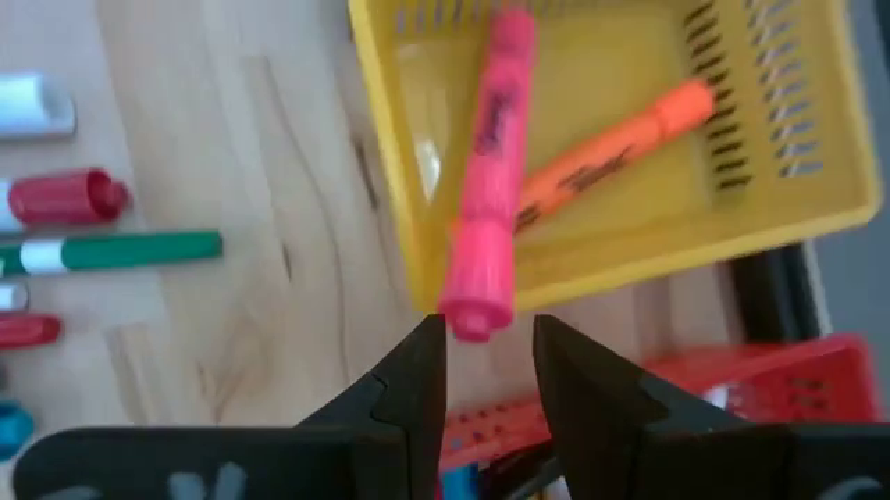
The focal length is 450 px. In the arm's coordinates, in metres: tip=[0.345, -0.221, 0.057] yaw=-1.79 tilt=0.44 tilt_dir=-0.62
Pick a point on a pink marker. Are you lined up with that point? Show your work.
Pink marker: at (490, 165)
Spot straight below the gripper: (483, 325)
Gap right in the picture ≈ 0.008 m
Gap up in the picture ≈ 0.046 m
Picture right, in the arm's axes = (cos(yaw), sin(yaw)) = (cos(-1.79), sin(-1.79)) = (-0.217, -0.976)
Picture up, in the arm's axes = (-sin(yaw), cos(yaw)) = (0.976, -0.217)
Move = gap right × picture right + gap up × picture up = 0.008 × (-0.217, -0.976) + 0.046 × (0.976, -0.217) = (0.043, -0.018) m
Goal = tip + move = (0.345, -0.221) + (0.043, -0.018) = (0.388, -0.239) m
Distance to move = √(0.043² + (-0.018)²) = 0.047 m
Lined up (within 0.02 m)? 0.047 ≥ 0.02, so no
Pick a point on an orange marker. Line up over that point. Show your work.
Orange marker: at (613, 146)
Spot straight below the gripper: (483, 325)
Gap right in the picture ≈ 0.061 m
Gap up in the picture ≈ 0.060 m
Picture right, in the arm's axes = (cos(yaw), sin(yaw)) = (cos(-1.79), sin(-1.79)) = (-0.217, -0.976)
Picture up, in the arm's axes = (-sin(yaw), cos(yaw)) = (0.976, -0.217)
Move = gap right × picture right + gap up × picture up = 0.061 × (-0.217, -0.976) + 0.060 × (0.976, -0.217) = (0.045, -0.073) m
Goal = tip + move = (0.345, -0.221) + (0.045, -0.073) = (0.390, -0.294) m
Distance to move = √(0.045² + (-0.073)²) = 0.086 m
Lined up before moving (within 0.02 m)? 0.086 ≥ 0.02, so no
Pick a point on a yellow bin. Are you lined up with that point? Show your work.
Yellow bin: at (778, 209)
Spot straight below the gripper: (483, 325)
Gap right in the picture ≈ 0.123 m
Gap up in the picture ≈ 0.038 m
Picture right, in the arm's axes = (cos(yaw), sin(yaw)) = (cos(-1.79), sin(-1.79)) = (-0.217, -0.976)
Picture up, in the arm's axes = (-sin(yaw), cos(yaw)) = (0.976, -0.217)
Move = gap right × picture right + gap up × picture up = 0.123 × (-0.217, -0.976) + 0.038 × (0.976, -0.217) = (0.010, -0.128) m
Goal = tip + move = (0.345, -0.221) + (0.010, -0.128) = (0.355, -0.349) m
Distance to move = √(0.010² + (-0.128)²) = 0.128 m
Lined up (within 0.02 m)? 0.128 ≥ 0.02, so no
